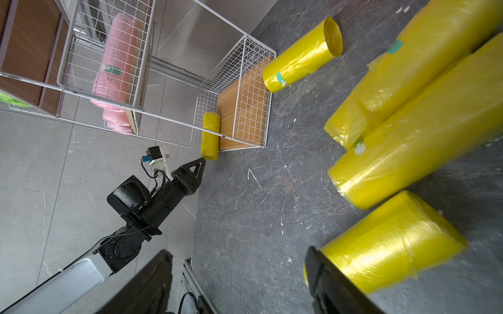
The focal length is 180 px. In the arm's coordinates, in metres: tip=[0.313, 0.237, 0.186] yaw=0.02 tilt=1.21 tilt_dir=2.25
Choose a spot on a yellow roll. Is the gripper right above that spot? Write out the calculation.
Yellow roll: pixel (318, 47)
Spot straight below the gripper: (364, 247)
Error right in the image ≈ -0.003 m
Error up in the image ≈ 0.231 m
Image right, in the arm's axes = (cos(yaw), sin(yaw)) = (cos(0.02), sin(0.02)) = (1.000, 0.020)
Image up, in the arm's axes = (-sin(yaw), cos(yaw)) = (-0.020, 1.000)
Move = error right × image right + error up × image up = -0.003 × (1.000, 0.020) + 0.231 × (-0.020, 1.000) = (-0.008, 0.231) m
New position = tip + move = (0.313, 0.237) + (-0.008, 0.231) = (0.305, 0.468) m
Distance to move = √((-0.008)² + 0.231²) = 0.231 m
Lined up (within 0.02 m)? 0.231 ≥ 0.02, so no
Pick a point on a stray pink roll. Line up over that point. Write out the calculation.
Stray pink roll: pixel (123, 33)
Spot straight below the gripper: (364, 247)
Error right in the image ≈ -0.168 m
Error up in the image ≈ 0.274 m
Image right, in the arm's axes = (cos(yaw), sin(yaw)) = (cos(0.02), sin(0.02)) = (1.000, 0.020)
Image up, in the arm's axes = (-sin(yaw), cos(yaw)) = (-0.020, 1.000)
Move = error right × image right + error up × image up = -0.168 × (1.000, 0.020) + 0.274 × (-0.020, 1.000) = (-0.173, 0.271) m
New position = tip + move = (0.313, 0.237) + (-0.173, 0.271) = (0.140, 0.508) m
Distance to move = √((-0.173)² + 0.271²) = 0.322 m
Already lined up (within 0.02 m)? 0.322 ≥ 0.02, so no
